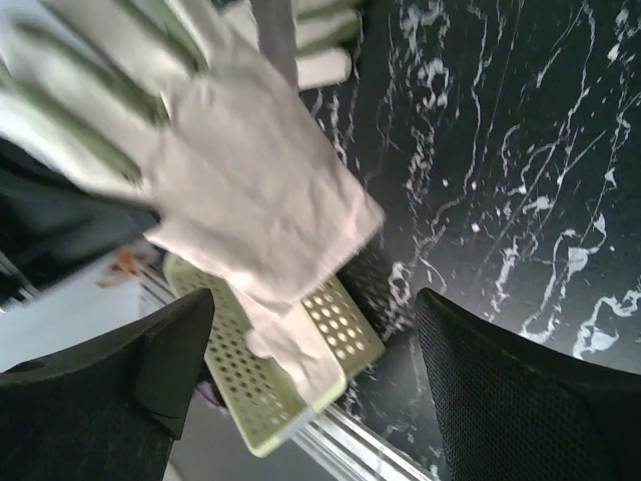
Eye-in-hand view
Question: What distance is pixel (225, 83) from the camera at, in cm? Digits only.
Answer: 22.6

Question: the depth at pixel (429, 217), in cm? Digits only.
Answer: 37.1

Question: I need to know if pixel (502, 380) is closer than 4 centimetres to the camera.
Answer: No

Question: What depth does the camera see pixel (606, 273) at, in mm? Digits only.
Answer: 281

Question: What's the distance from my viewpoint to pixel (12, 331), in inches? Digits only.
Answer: 27.1

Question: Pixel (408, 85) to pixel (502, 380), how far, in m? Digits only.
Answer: 0.345

